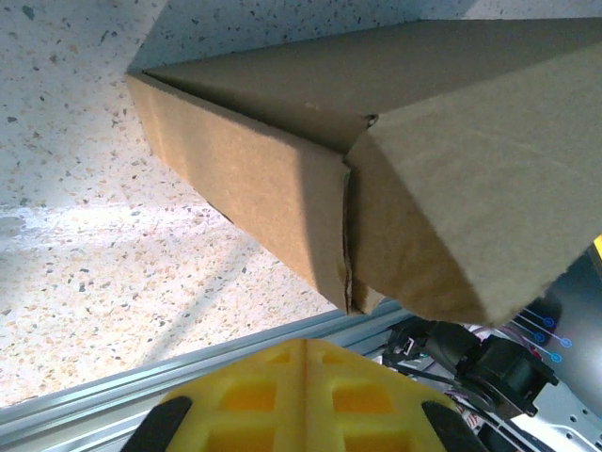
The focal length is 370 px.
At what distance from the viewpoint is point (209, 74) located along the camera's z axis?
0.12 meters

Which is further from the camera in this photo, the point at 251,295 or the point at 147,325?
the point at 251,295

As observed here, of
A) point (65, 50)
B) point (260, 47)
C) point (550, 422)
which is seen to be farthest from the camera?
point (550, 422)

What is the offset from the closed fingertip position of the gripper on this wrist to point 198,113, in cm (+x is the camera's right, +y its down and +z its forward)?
(-3.1, -6.7, 1.4)

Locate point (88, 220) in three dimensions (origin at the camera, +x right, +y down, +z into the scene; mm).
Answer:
(-103, -2, 177)

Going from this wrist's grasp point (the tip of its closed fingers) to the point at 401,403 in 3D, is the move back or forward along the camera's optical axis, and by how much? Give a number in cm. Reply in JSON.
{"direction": "back", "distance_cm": 3.1}

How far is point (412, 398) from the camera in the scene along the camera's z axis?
63 millimetres

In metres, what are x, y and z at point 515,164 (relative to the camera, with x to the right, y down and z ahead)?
(0.041, -0.012, 0.070)

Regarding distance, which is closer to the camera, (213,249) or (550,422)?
(213,249)

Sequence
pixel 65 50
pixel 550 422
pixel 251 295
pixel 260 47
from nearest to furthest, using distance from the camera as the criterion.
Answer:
pixel 65 50 < pixel 260 47 < pixel 251 295 < pixel 550 422

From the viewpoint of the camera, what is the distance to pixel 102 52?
151 mm

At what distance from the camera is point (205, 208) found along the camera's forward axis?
21.6cm

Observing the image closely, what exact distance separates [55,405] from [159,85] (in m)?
0.20

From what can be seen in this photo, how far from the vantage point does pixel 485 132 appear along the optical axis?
6.9cm

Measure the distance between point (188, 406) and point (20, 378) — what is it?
0.617 ft

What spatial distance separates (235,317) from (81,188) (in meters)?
0.14

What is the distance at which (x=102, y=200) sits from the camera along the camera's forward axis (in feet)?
0.58

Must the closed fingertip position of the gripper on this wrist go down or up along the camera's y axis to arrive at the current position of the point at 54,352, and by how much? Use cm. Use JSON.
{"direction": "down", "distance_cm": 3.4}

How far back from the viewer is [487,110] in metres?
0.07

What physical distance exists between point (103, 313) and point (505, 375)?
0.43m

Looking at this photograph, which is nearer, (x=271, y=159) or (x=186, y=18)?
(x=271, y=159)

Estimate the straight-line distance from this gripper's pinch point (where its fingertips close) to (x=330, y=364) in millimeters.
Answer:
18

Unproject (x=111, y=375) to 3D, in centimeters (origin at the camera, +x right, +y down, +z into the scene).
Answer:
(-11.8, 9.3, 22.5)

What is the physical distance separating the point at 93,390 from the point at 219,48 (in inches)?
8.32

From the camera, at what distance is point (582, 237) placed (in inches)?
2.96

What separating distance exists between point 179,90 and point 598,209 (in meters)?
0.12

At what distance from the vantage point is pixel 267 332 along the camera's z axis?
1.002ft
